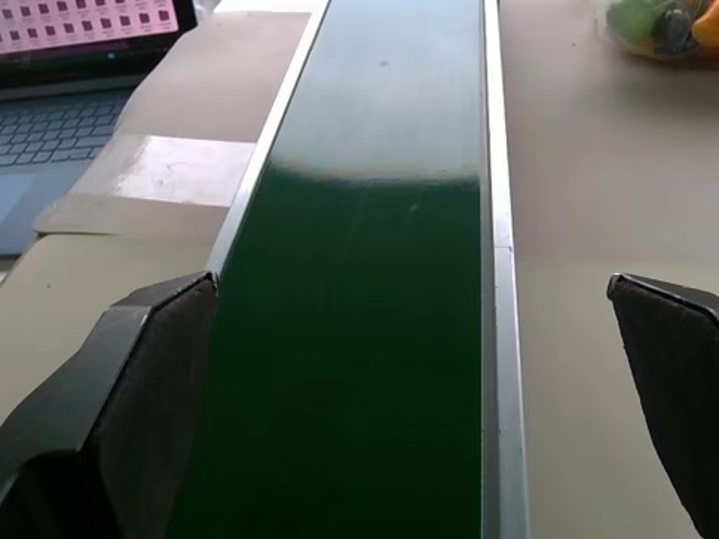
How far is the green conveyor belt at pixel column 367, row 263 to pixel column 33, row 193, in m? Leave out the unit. 0.418
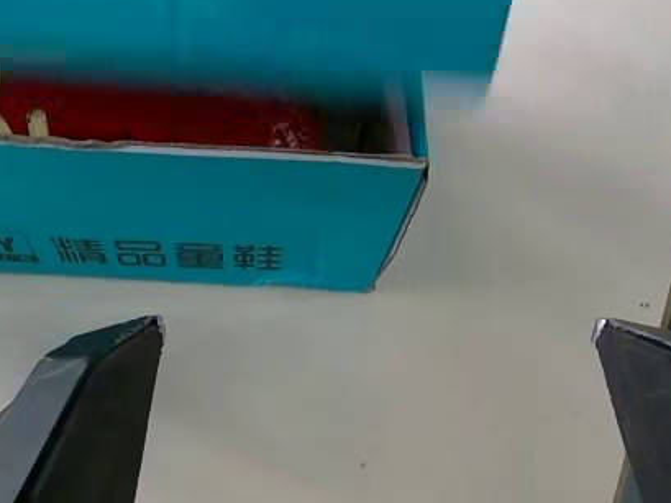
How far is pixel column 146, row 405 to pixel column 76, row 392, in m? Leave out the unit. 0.024
